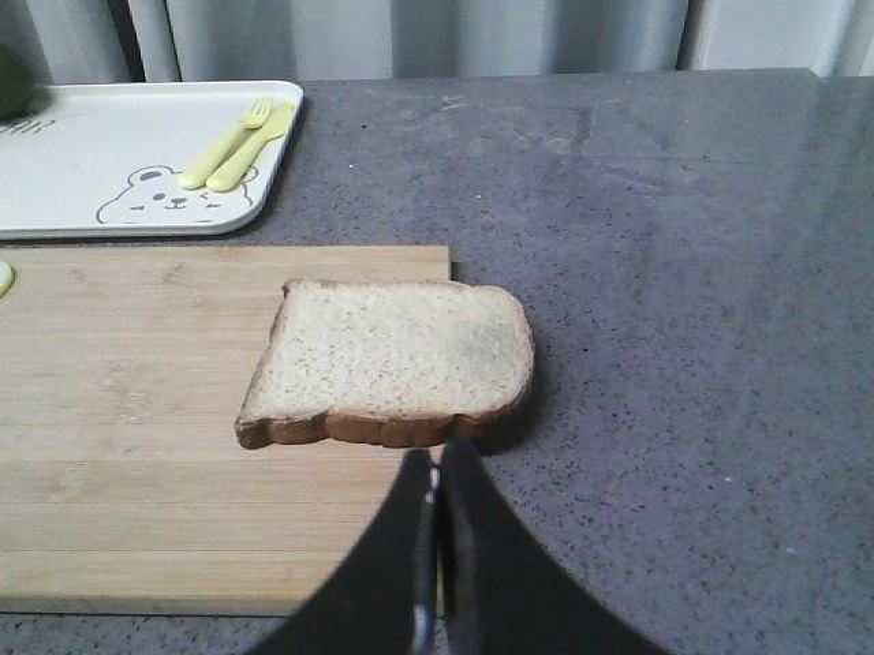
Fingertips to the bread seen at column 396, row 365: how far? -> I'd put it at 21.5 centimetres.
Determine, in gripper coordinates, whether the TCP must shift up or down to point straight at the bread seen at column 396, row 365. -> The gripper should go down.
